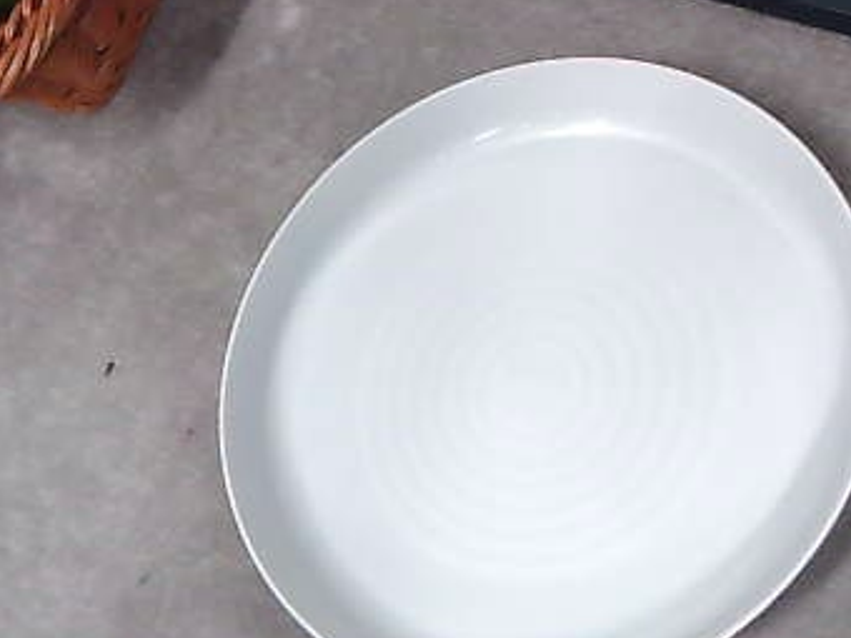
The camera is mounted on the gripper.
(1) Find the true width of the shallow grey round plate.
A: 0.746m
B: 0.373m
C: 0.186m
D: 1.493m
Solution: C
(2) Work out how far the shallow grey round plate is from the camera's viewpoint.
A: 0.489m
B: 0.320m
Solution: B
